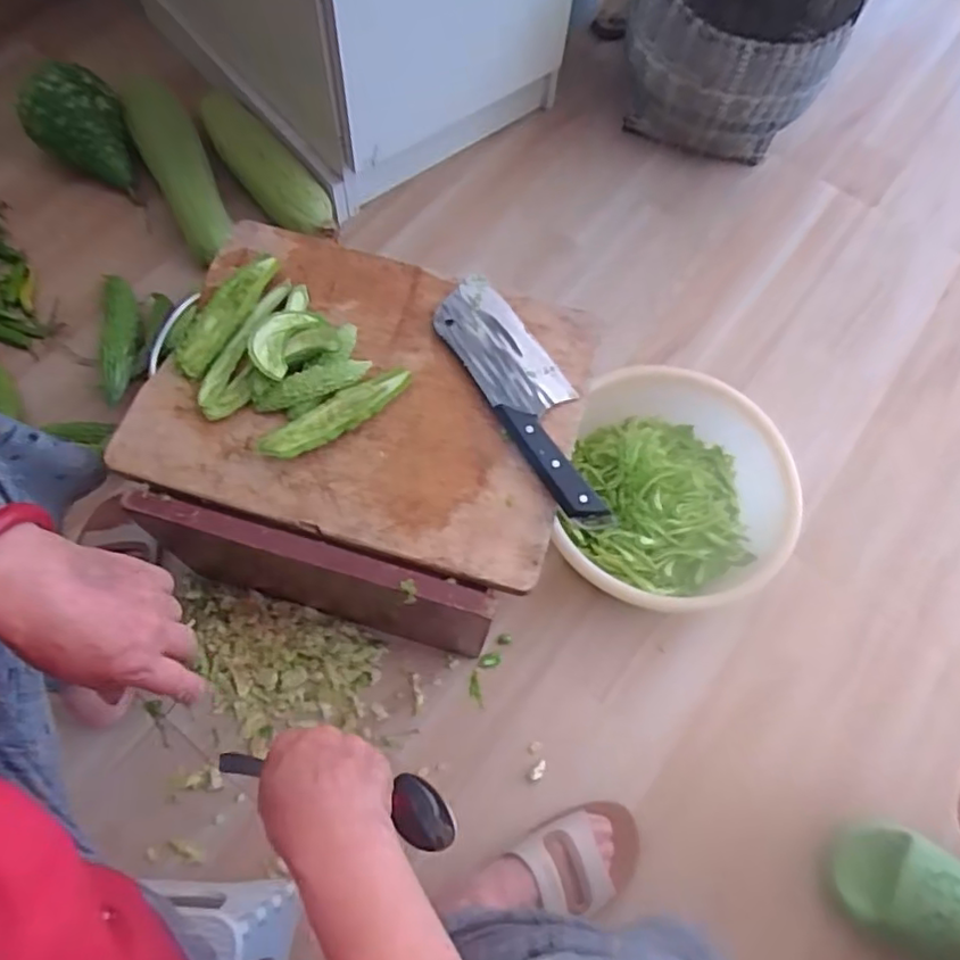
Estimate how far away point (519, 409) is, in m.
0.65
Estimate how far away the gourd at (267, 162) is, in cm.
99.9
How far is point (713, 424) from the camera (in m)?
0.76
